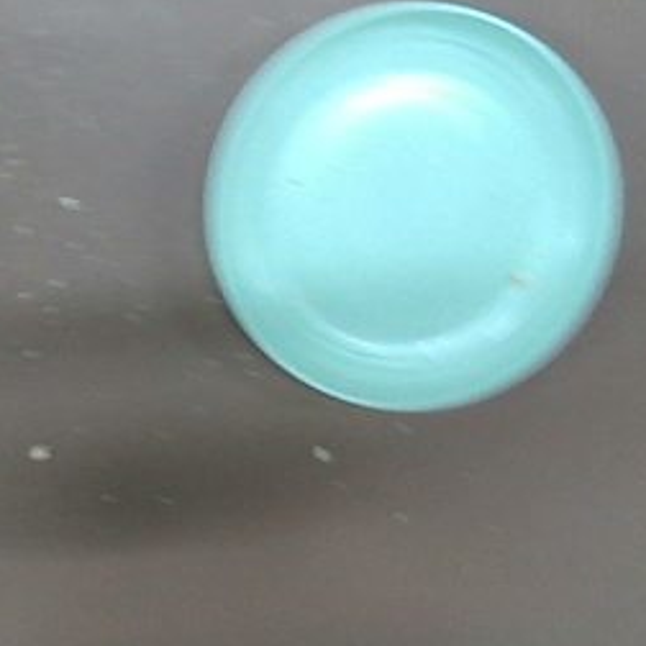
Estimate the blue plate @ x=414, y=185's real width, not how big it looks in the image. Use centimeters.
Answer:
20.2
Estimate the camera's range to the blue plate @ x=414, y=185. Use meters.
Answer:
0.499
